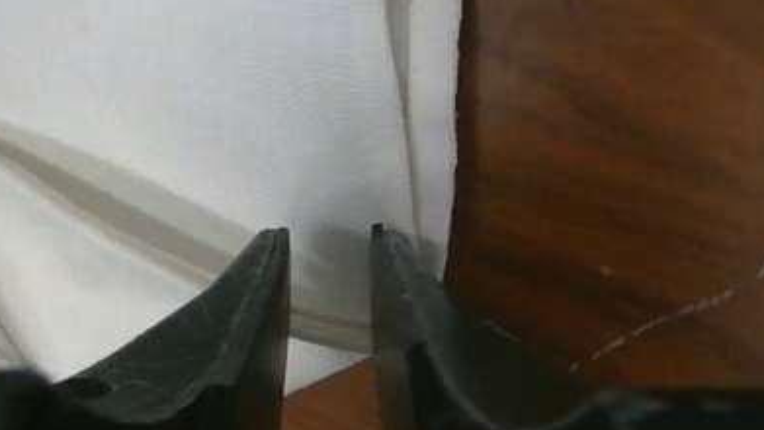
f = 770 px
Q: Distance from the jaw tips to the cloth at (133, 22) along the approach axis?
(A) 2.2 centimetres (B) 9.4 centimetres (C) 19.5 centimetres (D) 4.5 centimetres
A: D
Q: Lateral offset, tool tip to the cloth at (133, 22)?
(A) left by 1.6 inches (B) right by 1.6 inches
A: A
